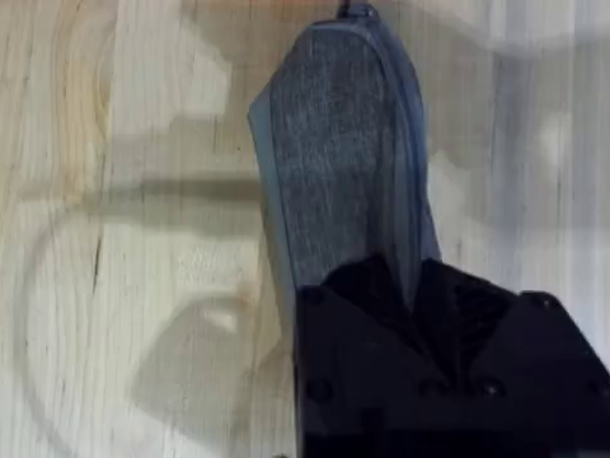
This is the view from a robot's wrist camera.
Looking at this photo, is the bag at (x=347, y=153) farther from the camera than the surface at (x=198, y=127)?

No.

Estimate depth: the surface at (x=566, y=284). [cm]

Somewhere near 28.8cm.

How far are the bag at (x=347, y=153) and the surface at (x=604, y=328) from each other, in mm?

I'd say 202mm.

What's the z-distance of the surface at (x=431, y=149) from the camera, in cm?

It's about 28.4cm away.

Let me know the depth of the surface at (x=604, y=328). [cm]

28.9cm, roughly.

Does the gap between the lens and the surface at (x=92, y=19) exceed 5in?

Yes.

